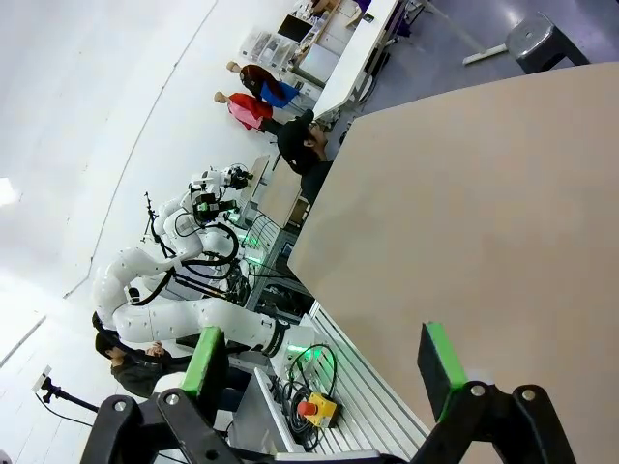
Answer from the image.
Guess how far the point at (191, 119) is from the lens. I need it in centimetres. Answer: 451.0
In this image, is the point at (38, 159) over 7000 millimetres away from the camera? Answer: nope
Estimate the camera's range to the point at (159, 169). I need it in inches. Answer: 176.4
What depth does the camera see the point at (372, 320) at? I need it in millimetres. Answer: 665
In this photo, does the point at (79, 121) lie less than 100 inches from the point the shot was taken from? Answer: nope
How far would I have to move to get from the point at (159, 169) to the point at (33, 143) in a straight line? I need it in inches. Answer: 75.9
